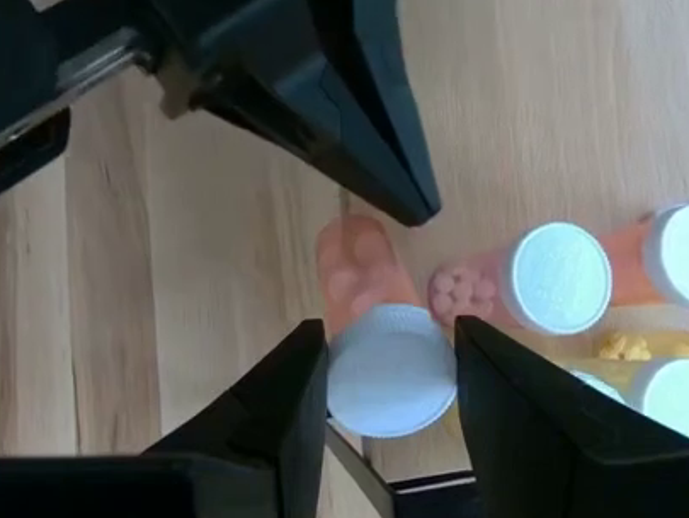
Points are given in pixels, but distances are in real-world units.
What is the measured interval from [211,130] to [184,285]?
0.302 ft

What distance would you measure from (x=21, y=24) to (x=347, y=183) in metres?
0.09

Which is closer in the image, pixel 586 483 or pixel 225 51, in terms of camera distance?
pixel 586 483

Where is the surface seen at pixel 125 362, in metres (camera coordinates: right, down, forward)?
(-0.118, 0.055, 0.297)

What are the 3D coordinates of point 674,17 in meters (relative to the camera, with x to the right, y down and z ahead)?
(0.134, -0.097, 0.219)

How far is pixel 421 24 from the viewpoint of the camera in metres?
0.20

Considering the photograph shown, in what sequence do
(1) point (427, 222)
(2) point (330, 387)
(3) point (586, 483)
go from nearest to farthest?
1. (3) point (586, 483)
2. (2) point (330, 387)
3. (1) point (427, 222)

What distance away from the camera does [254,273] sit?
0.32 m

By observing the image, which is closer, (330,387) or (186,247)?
(330,387)

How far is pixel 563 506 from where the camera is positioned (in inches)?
2.44

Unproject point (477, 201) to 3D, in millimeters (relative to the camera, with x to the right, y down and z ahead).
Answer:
(46, -20, 192)

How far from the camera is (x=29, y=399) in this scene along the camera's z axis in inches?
11.25

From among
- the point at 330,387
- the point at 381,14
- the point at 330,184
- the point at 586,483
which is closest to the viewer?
the point at 586,483

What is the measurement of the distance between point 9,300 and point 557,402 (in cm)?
30.0

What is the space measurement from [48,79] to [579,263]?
0.12 meters

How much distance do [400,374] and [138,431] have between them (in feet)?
0.78

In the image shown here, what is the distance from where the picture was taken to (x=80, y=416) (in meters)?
0.29

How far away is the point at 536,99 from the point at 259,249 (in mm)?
176

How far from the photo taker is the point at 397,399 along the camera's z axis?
0.345ft

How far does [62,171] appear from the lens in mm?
303

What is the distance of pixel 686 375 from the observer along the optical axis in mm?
132

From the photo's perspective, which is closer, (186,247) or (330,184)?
(186,247)

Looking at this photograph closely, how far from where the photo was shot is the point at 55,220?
29.9 cm
